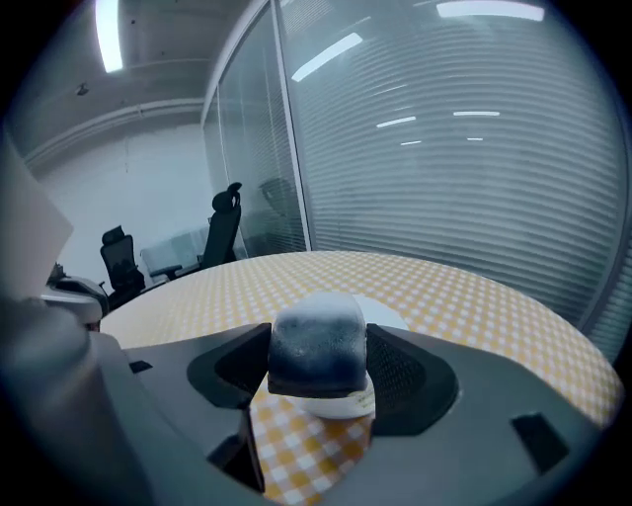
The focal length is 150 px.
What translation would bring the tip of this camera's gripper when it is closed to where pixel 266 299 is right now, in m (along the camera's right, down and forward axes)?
(-0.081, 0.030, 0.136)

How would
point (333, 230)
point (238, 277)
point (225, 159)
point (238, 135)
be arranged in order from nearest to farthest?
point (238, 277) < point (333, 230) < point (238, 135) < point (225, 159)

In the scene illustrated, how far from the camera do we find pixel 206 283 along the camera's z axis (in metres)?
0.328

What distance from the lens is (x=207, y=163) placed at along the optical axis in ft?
5.709

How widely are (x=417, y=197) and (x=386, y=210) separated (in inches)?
3.70

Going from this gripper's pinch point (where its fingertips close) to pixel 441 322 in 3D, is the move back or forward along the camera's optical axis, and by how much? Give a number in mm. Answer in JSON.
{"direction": "forward", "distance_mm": 33}

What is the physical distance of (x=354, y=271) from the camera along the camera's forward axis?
29.3cm

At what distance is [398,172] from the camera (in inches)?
13.39

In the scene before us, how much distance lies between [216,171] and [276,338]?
209.3cm

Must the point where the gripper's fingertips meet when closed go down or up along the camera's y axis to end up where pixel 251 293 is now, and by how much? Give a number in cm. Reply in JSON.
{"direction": "down", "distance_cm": 2.7}

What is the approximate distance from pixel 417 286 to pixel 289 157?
0.684 metres

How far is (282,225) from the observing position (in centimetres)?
83.8

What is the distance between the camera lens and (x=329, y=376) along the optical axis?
7.0cm

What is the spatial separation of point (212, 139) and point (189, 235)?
1.232 metres

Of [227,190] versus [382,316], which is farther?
[227,190]

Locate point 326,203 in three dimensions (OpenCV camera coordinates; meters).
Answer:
(0.035, -0.186, 0.556)

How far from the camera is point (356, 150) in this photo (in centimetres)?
39.4

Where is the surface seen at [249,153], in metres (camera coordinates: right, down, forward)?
(-0.448, -0.647, 0.833)

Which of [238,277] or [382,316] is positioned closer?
[382,316]

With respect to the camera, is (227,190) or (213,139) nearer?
(227,190)

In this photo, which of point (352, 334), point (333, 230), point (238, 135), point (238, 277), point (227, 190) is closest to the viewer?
point (352, 334)

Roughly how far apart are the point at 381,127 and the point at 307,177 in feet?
1.100

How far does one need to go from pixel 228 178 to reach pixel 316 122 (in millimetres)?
1179

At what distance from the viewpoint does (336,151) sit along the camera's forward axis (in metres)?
0.443

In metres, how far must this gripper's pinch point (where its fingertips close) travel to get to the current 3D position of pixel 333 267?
0.219

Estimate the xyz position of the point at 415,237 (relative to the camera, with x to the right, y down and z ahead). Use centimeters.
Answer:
(27.2, -3.9, 37.0)

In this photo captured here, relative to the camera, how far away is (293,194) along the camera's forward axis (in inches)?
26.60
